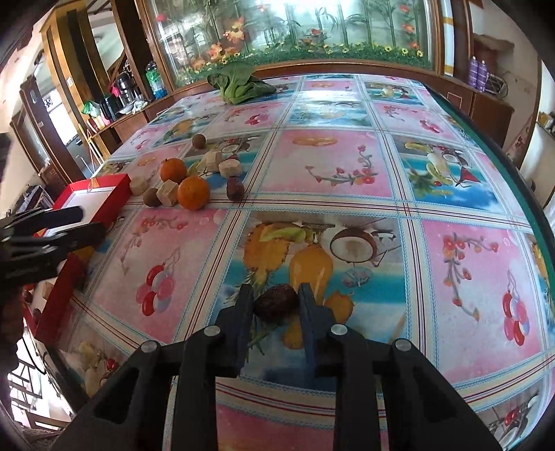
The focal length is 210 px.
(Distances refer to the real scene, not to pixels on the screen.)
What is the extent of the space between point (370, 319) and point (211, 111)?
0.485m

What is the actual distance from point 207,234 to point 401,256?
0.148 meters

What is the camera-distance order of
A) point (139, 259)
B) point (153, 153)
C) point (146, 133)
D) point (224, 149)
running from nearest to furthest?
1. point (139, 259)
2. point (224, 149)
3. point (153, 153)
4. point (146, 133)

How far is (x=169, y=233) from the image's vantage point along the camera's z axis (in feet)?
0.590

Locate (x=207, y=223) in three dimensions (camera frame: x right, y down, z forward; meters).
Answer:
(-0.059, -0.010, 0.178)

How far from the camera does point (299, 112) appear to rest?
0.302 metres

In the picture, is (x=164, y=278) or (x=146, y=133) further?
(x=146, y=133)

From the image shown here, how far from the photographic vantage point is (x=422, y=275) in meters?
0.114

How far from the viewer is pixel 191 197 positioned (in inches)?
6.96

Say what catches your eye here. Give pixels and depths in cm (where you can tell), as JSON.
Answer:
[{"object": "leafy green vegetable", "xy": [239, 83], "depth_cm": 36.3}, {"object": "planted glass case", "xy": [312, 31]}, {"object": "dark brown wrinkled fruit", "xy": [277, 303], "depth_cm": 10.8}]

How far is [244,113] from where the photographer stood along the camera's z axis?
1.136 feet

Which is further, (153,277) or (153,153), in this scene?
(153,153)

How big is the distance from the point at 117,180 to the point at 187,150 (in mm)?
119

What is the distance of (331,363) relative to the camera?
0.202 ft

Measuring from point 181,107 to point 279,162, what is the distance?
0.508 meters

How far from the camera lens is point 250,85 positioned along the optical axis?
37.5 cm

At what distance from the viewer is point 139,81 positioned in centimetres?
101.7

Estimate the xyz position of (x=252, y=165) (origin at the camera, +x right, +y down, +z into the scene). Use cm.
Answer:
(-2.5, -7.4, 22.2)
